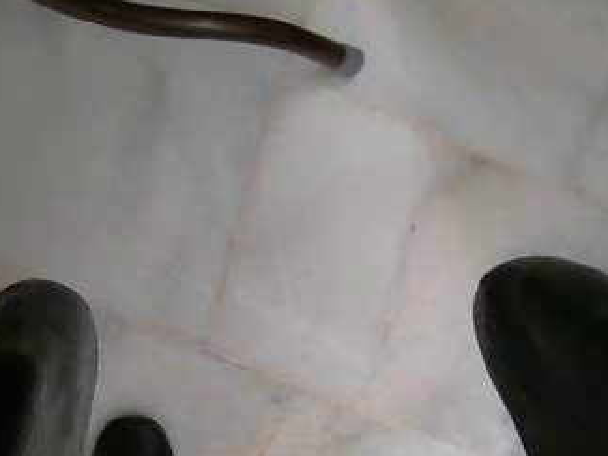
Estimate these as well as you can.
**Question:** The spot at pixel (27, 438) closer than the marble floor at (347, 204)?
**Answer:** Yep

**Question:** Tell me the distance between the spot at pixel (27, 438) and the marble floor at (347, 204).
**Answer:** 60.6 centimetres

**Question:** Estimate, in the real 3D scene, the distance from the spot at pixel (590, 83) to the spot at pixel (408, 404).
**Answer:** 32.6 centimetres

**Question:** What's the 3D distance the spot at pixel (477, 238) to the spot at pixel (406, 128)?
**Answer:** 11.3 centimetres

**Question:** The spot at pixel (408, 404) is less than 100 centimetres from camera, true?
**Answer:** Yep

